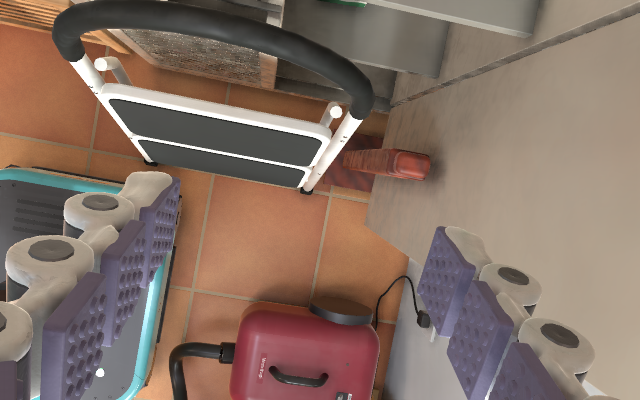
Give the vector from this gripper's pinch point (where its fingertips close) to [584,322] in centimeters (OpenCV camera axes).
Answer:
(23.9, 9.3, 35.2)

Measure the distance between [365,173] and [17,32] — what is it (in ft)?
3.345

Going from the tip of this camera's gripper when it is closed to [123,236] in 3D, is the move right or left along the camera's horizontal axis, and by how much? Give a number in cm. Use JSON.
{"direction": "left", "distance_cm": 3.7}

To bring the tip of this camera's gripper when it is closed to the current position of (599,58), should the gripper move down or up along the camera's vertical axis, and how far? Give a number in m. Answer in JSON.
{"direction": "up", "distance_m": 0.159}

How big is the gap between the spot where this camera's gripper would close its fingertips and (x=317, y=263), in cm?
150.0

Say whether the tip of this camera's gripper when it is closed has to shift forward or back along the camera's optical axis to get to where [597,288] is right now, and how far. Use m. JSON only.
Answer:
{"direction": "forward", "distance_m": 0.344}

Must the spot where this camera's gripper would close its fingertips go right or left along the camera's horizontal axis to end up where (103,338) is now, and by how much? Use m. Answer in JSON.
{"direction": "left", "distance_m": 0.037}

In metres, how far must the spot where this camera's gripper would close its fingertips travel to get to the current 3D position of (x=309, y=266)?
1.499

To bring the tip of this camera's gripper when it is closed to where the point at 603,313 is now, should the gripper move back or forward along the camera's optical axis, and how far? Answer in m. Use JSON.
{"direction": "forward", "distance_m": 0.329}

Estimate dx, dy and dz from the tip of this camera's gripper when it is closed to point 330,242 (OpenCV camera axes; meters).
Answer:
(0.035, 0.108, 1.489)

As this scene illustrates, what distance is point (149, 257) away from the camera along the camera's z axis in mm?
137

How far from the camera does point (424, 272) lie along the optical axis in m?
0.164

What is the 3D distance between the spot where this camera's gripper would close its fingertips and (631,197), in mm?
422

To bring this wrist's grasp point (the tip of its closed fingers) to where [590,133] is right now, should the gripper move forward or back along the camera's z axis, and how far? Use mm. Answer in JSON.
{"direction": "forward", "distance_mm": 408}

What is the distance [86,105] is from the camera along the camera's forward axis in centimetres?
154.3

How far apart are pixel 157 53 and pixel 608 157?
1046mm

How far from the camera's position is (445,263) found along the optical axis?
0.152 meters

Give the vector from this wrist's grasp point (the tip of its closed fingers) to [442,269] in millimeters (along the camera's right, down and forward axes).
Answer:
(37, 3, 3)

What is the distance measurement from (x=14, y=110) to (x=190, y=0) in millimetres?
1086

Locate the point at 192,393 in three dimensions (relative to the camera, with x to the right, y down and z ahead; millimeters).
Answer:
(-370, 561, 1633)
